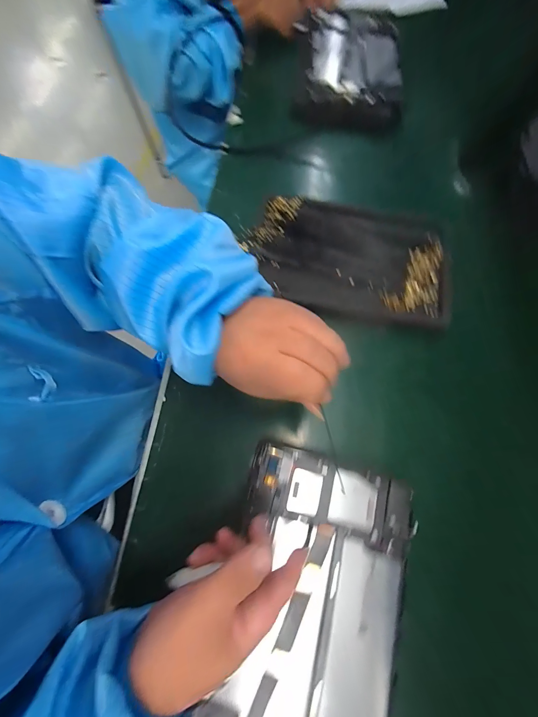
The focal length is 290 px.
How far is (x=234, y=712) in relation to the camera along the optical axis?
21.4 cm

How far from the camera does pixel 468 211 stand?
0.41m

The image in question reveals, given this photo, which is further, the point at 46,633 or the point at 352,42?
the point at 352,42

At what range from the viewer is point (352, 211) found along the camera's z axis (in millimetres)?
383

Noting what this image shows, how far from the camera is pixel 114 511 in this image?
0.900 feet

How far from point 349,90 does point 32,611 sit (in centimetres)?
68.4

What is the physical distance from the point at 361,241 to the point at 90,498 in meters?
0.40

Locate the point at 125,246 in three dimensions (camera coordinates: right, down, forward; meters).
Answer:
(-0.095, -0.073, 0.195)

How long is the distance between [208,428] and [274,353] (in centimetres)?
21.3

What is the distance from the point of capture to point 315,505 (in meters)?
0.26

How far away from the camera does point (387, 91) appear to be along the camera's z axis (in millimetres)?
441

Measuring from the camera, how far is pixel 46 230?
0.624 ft

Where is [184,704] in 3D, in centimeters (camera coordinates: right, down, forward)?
(-4.8, 20.0, 16.1)

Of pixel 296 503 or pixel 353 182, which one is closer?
pixel 296 503

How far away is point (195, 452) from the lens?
1.149ft

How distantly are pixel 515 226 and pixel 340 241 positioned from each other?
10.34 inches

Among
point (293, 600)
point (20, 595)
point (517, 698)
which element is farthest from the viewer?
point (517, 698)

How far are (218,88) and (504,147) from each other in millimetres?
473

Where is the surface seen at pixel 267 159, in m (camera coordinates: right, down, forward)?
(-0.001, -0.297, 0.444)

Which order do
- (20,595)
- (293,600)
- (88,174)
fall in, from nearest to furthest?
(20,595) → (88,174) → (293,600)

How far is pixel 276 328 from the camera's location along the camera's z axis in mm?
190

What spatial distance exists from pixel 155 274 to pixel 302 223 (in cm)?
23.4

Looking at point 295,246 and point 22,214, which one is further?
point 295,246
